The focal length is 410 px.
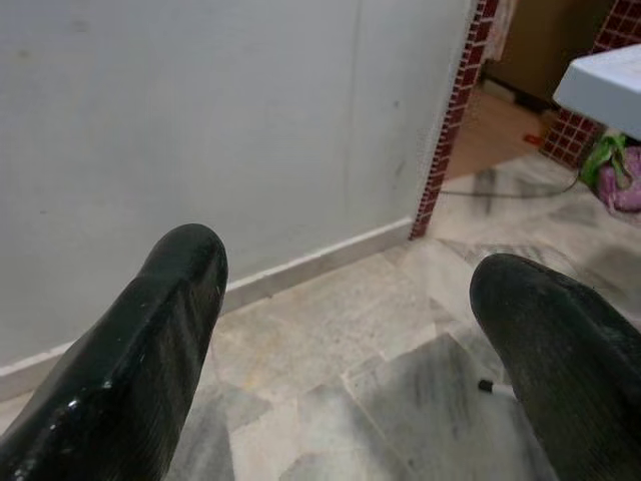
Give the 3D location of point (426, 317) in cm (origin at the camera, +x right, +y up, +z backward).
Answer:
(27.9, -21.1, -109.2)

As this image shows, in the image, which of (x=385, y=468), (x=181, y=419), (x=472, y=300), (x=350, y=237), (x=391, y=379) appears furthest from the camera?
(x=350, y=237)

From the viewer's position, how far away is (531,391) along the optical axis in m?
0.080

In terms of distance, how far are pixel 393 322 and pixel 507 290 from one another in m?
1.009

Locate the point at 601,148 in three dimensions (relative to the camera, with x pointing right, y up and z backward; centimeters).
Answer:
(112.9, 36.7, -162.0)

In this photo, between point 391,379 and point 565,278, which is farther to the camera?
point 391,379

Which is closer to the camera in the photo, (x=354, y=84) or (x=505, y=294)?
(x=505, y=294)

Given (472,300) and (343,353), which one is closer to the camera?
(472,300)

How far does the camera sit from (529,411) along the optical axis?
8.0 cm

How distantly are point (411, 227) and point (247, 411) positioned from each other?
72.8 centimetres

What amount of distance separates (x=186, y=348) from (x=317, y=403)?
886 millimetres

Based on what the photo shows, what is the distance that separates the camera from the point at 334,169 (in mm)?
969

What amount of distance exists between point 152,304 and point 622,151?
192.6 cm

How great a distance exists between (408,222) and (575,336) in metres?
1.212

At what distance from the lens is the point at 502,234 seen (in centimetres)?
139.7

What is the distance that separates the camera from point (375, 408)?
89.9 centimetres

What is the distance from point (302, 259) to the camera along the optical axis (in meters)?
1.099

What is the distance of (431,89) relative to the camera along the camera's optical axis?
3.242ft

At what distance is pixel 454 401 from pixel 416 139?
25.86 inches

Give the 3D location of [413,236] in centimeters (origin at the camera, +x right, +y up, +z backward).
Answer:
(29.0, 0.7, -130.5)

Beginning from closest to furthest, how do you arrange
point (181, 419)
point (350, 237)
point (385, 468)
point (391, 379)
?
point (181, 419) < point (385, 468) < point (391, 379) < point (350, 237)

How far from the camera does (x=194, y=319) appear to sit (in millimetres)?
79

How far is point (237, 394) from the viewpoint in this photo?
890 millimetres
